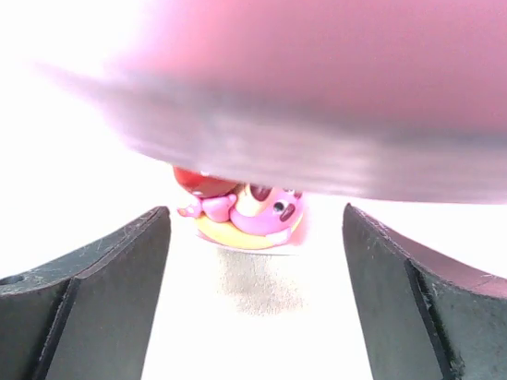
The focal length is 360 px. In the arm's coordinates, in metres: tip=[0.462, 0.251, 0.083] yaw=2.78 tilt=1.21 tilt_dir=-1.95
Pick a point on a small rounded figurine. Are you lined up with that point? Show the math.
Small rounded figurine: pixel (252, 218)
Going straight down, the gripper lands at: (255, 214)
Error right in the image ≈ -0.002 m
Error up in the image ≈ -0.002 m
Image right, in the arm's axes = (cos(yaw), sin(yaw)) = (cos(2.78), sin(2.78)) = (-0.935, 0.354)
Image up, in the arm's axes = (-sin(yaw), cos(yaw)) = (-0.354, -0.935)
Move = error right × image right + error up × image up = -0.002 × (-0.935, 0.354) + (-0.002) × (-0.354, -0.935) = (0.003, 0.001) m
Target = tip + move = (0.462, 0.251) + (0.003, 0.001) = (0.465, 0.252) m
Length of the move = √(0.003² + 0.001²) = 0.003 m
Lined up (within 0.02 m)? 0.003 < 0.02, so yes
